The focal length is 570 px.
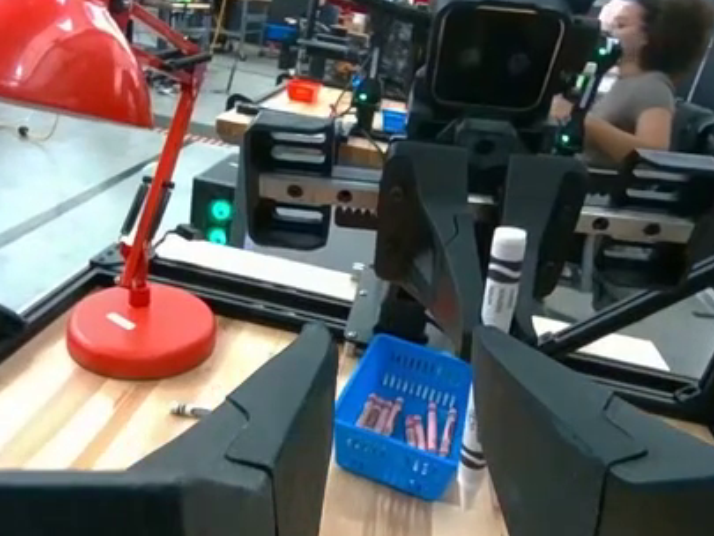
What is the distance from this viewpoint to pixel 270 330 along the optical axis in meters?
0.664

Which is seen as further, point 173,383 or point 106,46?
point 173,383

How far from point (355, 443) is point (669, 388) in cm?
42.5

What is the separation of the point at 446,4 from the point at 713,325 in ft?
10.657

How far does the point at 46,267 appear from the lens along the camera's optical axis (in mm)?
2357

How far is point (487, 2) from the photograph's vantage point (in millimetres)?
202

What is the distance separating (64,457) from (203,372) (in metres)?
0.153

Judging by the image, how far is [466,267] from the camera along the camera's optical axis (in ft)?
0.582

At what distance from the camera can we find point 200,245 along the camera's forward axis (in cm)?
79.8

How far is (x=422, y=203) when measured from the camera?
0.650 ft

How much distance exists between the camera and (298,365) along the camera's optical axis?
84mm

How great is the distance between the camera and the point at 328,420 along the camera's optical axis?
93 millimetres

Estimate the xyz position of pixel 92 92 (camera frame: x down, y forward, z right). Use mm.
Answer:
(-88, 283, -133)

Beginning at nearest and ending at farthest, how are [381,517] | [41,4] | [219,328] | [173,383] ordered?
1. [41,4]
2. [381,517]
3. [173,383]
4. [219,328]

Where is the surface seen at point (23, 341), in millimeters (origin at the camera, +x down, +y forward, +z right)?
(71, 554, -325)

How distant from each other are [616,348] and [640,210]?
60.1 cm

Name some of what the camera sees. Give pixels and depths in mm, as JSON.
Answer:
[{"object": "held crayon", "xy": [503, 279], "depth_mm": 158}, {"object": "table", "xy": [274, 397], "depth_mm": 74}]

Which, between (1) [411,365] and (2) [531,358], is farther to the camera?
(1) [411,365]
